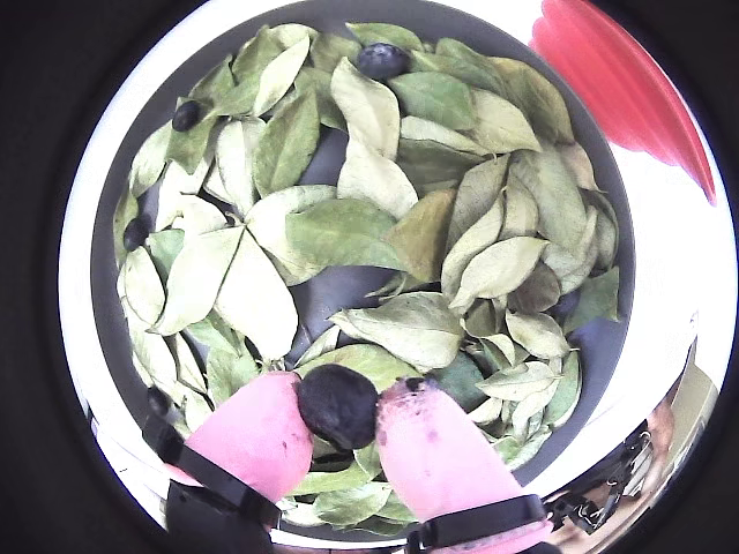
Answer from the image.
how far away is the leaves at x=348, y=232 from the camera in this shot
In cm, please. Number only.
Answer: 13.3
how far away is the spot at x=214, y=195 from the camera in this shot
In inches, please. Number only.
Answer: 5.7
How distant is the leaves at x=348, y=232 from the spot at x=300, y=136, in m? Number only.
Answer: 0.039
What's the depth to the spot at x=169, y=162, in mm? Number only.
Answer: 147
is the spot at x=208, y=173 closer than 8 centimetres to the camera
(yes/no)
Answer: no
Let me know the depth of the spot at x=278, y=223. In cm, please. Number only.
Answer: 13.7
